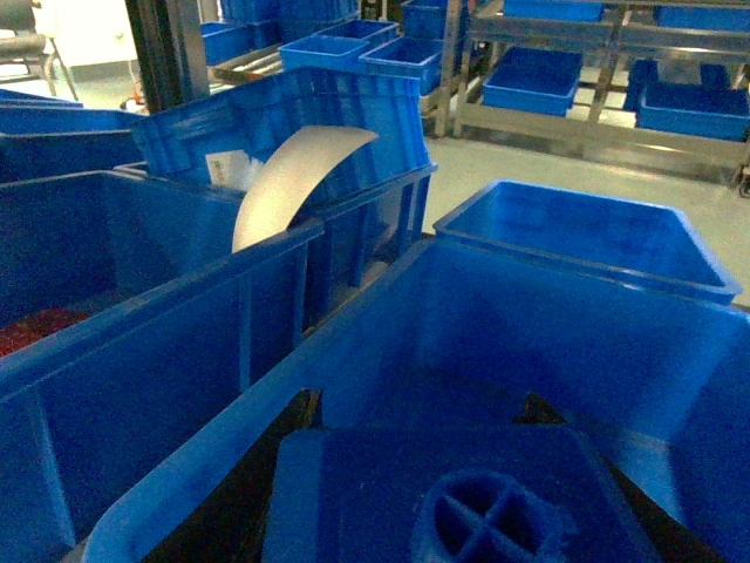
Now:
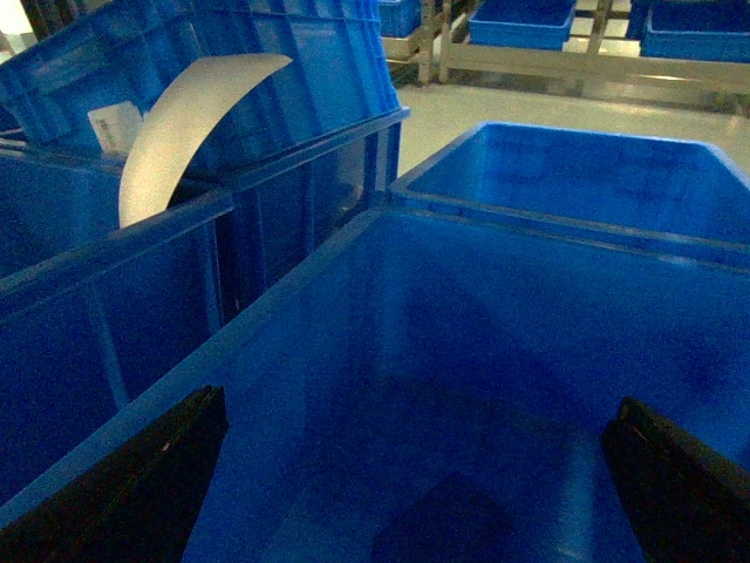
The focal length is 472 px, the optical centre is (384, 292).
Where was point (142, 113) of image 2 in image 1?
[251, 159]
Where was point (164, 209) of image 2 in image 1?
[282, 231]
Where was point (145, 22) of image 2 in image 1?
[269, 98]
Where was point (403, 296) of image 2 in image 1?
[440, 304]
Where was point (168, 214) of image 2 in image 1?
[284, 234]
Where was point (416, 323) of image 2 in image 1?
[448, 325]
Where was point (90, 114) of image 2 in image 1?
[208, 156]
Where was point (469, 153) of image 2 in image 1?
[487, 204]
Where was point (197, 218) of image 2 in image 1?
[303, 237]
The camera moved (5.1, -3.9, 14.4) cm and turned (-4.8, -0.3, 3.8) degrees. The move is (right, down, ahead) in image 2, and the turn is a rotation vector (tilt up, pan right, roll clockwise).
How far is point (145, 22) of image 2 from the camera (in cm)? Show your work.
Match in image 1: (269, 98)
Lens distortion: small
With the camera's turn undone = (269, 98) rotated by (4.8, 0.3, -3.8) degrees = (253, 59)
Parallax in x = 253 - 145 = 108 px
Pixels from centre = 253 - 384 = -131 px
Depth = (focal length * move right - pixels from centre * move ahead) / parallax = (472 * 5.1 - (-131) * 14.4) / 108 = (2407.2 - (-1886.4)) / 108 = 4293.6 / 108 = 39.8 cm
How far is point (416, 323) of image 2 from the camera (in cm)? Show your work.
Match in image 1: (448, 325)
Lens distortion: small
With the camera's turn undone = (448, 325) rotated by (4.8, 0.3, -3.8) degrees = (451, 281)
Parallax in y = 281 - 323 = -42 px
Pixels from centre = 281 - 292 = -11 px
Depth = (focal length * move down - pixels from centre * move ahead) / parallax = (472 * (-3.9) - (-11) * 14.4) / (-42) = (-1840.8 - (-158.4)) / (-42) = -1682.4 / (-42) = 40.1 cm
